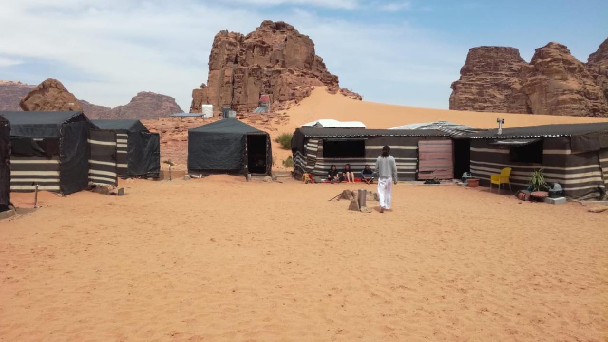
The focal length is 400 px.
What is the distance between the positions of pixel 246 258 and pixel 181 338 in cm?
244

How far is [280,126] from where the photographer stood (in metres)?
33.8

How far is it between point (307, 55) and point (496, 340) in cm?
6057

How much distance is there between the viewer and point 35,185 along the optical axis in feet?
32.2

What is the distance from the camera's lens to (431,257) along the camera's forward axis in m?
6.16

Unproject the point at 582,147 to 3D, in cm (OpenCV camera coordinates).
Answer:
(805, -69, 1142)

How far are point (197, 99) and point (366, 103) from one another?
31758 millimetres

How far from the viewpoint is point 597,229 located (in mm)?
8031

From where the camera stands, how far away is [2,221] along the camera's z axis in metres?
7.66

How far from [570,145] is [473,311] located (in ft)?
31.8

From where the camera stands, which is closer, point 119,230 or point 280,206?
point 119,230

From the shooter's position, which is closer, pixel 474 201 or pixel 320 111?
pixel 474 201

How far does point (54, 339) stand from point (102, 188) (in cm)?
907

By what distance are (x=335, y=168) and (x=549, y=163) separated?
7830 millimetres

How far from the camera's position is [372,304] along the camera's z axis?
4.35 metres

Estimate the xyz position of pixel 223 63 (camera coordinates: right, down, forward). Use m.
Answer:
(-13.61, -18.23, 66.81)

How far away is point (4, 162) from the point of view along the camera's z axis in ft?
26.2

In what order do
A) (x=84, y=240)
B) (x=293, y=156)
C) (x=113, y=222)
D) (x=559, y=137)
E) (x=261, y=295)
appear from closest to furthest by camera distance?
(x=261, y=295) → (x=84, y=240) → (x=113, y=222) → (x=559, y=137) → (x=293, y=156)

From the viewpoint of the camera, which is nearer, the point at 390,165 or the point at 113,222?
the point at 113,222

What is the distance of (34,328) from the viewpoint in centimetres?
360

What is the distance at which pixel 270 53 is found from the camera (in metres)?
61.9

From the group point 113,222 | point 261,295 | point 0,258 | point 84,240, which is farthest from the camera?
point 113,222

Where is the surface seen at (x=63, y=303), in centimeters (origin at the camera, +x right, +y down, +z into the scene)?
(-252, 139, 414)
